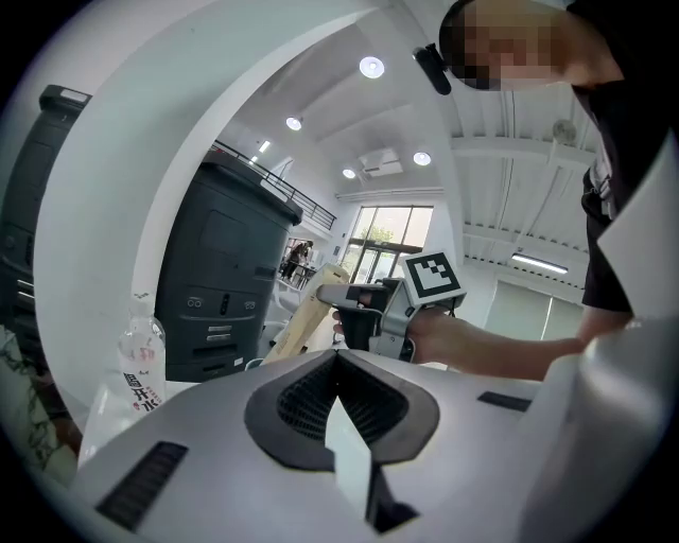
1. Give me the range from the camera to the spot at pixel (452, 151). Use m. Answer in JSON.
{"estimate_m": 1.17}
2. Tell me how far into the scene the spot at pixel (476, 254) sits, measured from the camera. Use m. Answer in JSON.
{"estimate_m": 3.25}
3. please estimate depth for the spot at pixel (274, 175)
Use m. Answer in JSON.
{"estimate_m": 5.04}
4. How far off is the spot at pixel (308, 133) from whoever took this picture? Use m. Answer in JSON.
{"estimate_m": 4.35}
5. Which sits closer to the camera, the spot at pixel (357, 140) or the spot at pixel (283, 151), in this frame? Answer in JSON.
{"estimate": "spot at pixel (357, 140)"}
